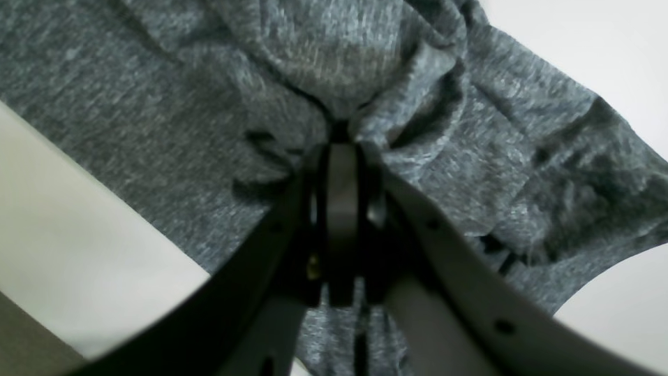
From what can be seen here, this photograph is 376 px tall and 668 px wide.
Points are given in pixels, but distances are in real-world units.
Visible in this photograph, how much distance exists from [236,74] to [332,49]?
1.53 inches

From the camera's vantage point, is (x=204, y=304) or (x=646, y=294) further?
(x=646, y=294)

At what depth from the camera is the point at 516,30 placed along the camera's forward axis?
17.4cm

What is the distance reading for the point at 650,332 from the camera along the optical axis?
22.6 cm

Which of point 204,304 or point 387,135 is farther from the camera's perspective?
point 387,135

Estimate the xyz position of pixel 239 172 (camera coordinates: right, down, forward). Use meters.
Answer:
(-0.040, -0.007, 0.165)

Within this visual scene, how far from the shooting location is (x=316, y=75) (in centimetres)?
14.8

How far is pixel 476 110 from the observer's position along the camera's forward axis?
159mm

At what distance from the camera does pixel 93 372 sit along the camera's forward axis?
0.164 ft

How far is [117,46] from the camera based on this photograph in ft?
0.502

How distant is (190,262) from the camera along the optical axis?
0.640 feet

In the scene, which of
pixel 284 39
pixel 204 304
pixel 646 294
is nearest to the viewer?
pixel 204 304

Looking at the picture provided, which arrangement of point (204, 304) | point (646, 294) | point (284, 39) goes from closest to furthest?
1. point (204, 304)
2. point (284, 39)
3. point (646, 294)

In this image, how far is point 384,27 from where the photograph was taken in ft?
0.478

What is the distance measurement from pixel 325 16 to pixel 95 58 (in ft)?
0.303

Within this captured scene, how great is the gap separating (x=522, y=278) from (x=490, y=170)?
5.7cm

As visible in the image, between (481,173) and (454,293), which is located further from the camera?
(481,173)

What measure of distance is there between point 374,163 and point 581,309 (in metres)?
0.194

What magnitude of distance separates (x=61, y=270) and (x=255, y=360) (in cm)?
18.4

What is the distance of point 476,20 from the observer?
152 millimetres

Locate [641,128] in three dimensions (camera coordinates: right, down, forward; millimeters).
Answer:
(156, -30, 186)

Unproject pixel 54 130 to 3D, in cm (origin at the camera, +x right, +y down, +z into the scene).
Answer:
(-11.7, -2.4, 16.4)

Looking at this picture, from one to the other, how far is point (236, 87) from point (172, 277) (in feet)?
0.349
